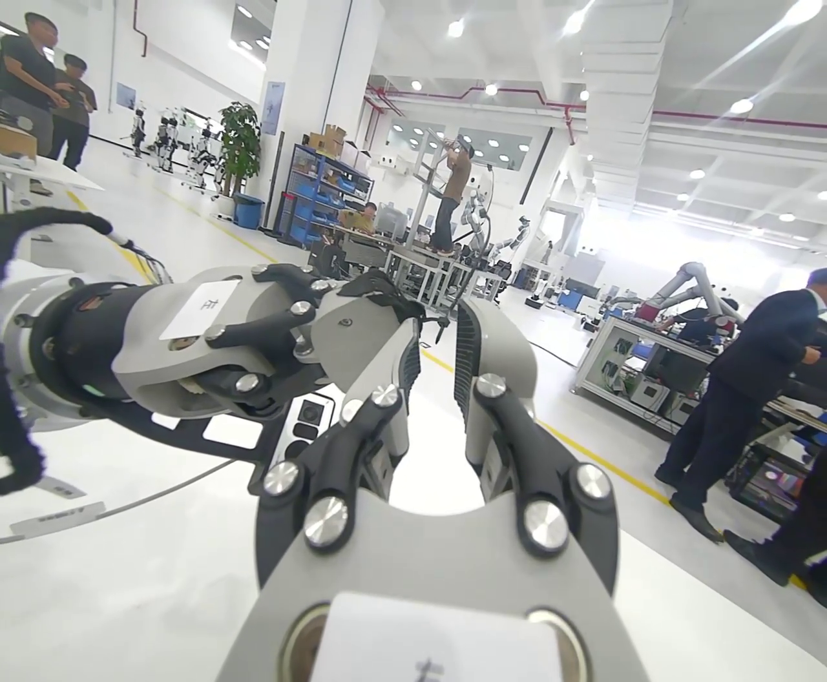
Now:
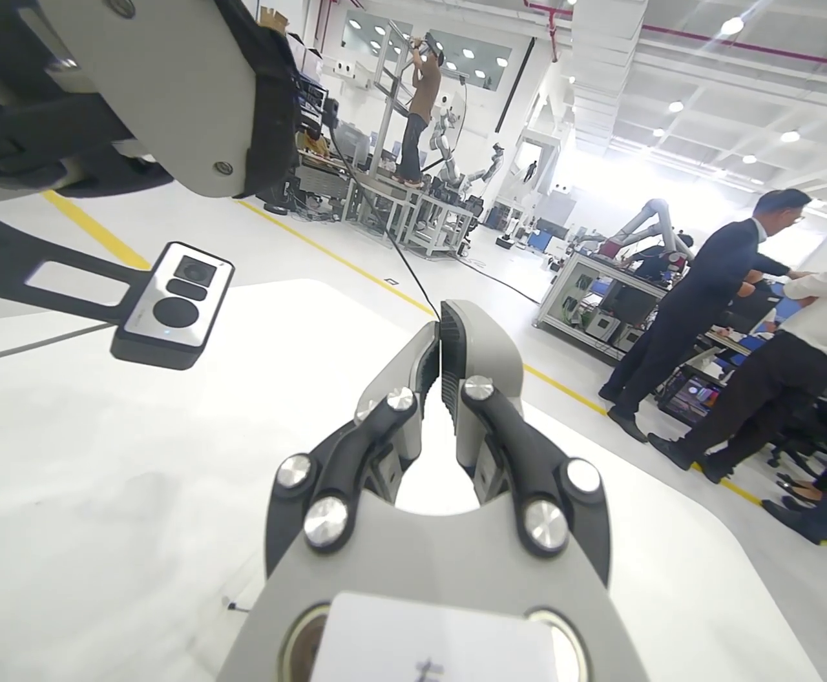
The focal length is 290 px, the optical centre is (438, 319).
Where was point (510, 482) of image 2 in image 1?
on the gripper
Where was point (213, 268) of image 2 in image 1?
[319, 409]
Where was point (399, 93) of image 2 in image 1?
[434, 180]
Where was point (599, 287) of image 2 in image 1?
[640, 350]
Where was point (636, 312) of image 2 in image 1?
[686, 379]
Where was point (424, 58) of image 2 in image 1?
[456, 153]
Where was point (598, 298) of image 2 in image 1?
[641, 362]
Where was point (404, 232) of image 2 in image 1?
[436, 296]
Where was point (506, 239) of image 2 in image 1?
[536, 299]
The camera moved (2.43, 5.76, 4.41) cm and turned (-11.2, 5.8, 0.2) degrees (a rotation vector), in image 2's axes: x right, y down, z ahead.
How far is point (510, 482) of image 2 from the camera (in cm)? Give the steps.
Match in image 1: it moves with the camera, so can't triangulate
Depth ≈ 6.7 cm
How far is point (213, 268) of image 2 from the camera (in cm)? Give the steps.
Match in image 1: (319, 409)
Lens distortion: small
Corrected for the turn = (319, 409) rotated by (11.2, -5.8, -0.2) degrees = (289, 353)
Disparity in y = 353 - 268 = 85 px
Pixels from centre = 353 - 319 = 34 px
Depth = (focal length × move down - pixels from centre × move ahead) / disparity = (290 × 5.76 - 34 × 4.41) / 85 = (1670.4 - 149.94) / 85 = 1520.46 / 85 = 17.9 cm
